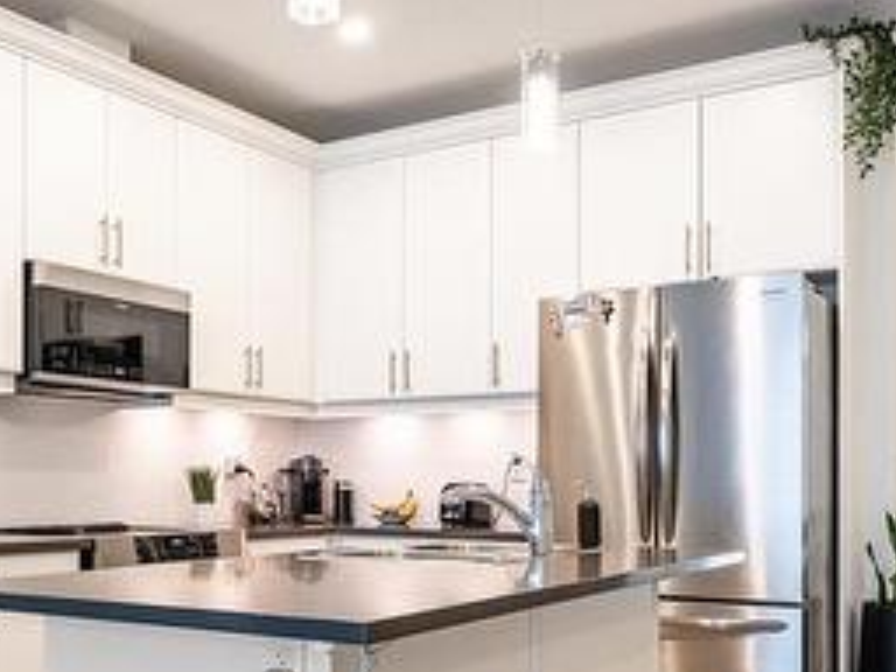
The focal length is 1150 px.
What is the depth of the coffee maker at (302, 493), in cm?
536.3
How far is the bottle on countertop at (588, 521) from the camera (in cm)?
299.4
